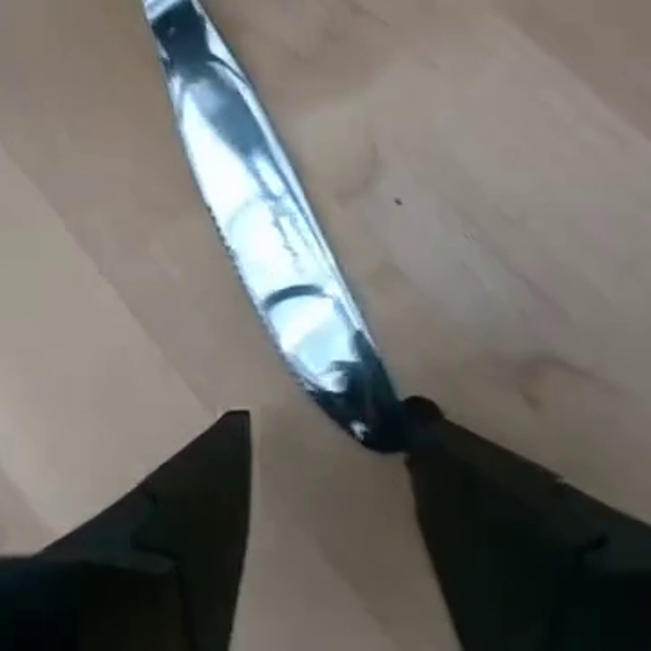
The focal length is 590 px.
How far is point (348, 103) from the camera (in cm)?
8.8
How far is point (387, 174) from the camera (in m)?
0.087
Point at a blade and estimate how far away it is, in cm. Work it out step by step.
Pixel: (245, 174)
Edges: (226, 246), (309, 207)
Size in the image = √((309 − 226)² + (246 − 207)²) = 92 px
Physical size ≈ 1.5 cm
Distance from the camera = focal length × physical size / size in the image = 590 × 1.5 / 92 = 9.6 cm
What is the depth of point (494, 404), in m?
0.085
